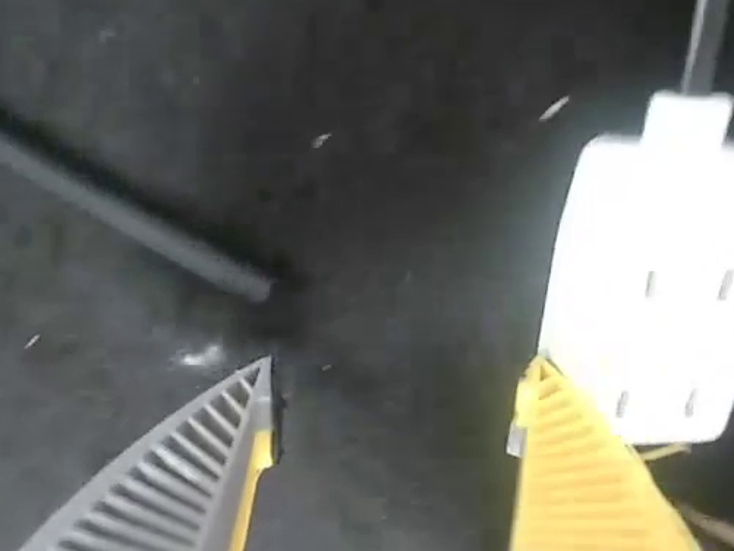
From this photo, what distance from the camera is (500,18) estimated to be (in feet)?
0.361

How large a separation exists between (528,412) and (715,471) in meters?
0.064

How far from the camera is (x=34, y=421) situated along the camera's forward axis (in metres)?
0.138

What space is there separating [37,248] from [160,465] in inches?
2.08

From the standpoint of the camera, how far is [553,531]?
0.085 metres

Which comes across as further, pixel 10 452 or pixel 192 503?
pixel 10 452

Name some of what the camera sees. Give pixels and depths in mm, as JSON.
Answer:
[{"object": "socket", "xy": [667, 287], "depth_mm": 121}]

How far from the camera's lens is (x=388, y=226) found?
124 millimetres

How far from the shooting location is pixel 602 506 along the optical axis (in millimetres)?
89

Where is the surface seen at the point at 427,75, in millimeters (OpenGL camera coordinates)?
(10, 34, -113)

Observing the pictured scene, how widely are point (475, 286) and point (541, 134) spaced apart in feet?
0.100

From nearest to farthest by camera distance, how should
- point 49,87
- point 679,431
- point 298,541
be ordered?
point 49,87 → point 679,431 → point 298,541

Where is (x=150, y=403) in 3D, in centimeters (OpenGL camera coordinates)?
(-4.5, -2.7, -13.7)

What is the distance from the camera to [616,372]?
12.8 cm

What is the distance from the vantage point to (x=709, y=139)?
0.366ft

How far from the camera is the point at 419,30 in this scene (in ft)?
0.362

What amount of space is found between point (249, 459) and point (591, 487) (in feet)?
0.170

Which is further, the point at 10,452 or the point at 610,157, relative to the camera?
the point at 10,452
